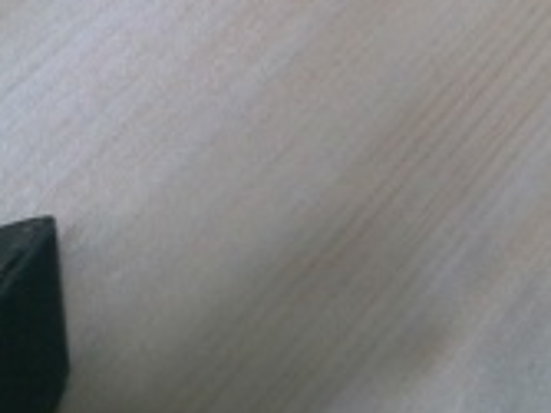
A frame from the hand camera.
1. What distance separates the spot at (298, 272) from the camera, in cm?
11.4cm
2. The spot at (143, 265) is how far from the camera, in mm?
107mm
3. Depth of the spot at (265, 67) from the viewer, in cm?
11.9cm
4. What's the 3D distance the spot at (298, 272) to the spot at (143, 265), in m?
0.025m
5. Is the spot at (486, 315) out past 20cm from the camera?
no
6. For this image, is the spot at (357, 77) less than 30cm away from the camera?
yes
